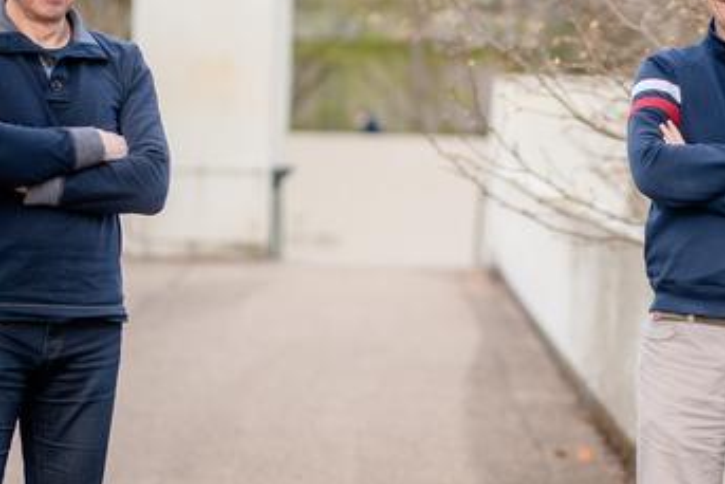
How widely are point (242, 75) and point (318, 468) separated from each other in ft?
48.2

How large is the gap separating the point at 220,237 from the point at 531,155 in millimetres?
7622

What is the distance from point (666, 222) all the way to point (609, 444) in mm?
6410

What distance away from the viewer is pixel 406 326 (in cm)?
1811

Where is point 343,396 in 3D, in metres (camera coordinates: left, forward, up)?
(0.11, 13.58, -0.90)

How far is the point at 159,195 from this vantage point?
550 centimetres

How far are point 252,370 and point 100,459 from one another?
9.24m

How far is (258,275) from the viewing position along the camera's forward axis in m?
22.7

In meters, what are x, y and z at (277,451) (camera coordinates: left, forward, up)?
(0.41, 11.36, -1.02)

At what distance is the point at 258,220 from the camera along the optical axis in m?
25.5

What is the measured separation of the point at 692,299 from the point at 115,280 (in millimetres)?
1340

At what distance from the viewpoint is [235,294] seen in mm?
20340

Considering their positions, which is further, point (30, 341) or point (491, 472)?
point (491, 472)

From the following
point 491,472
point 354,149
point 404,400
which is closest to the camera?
point 491,472

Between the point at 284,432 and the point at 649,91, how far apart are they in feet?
22.1

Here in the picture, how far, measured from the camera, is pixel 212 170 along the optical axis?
2525cm

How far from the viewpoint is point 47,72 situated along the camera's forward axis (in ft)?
17.8

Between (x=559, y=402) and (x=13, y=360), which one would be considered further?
(x=559, y=402)

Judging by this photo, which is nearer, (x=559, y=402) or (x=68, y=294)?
(x=68, y=294)

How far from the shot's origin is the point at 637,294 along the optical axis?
10472 millimetres

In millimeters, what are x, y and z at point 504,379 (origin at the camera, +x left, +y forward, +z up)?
(-903, 14756, -878)

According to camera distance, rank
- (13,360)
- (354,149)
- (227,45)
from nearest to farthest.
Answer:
(13,360), (227,45), (354,149)

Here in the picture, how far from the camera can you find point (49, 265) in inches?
207
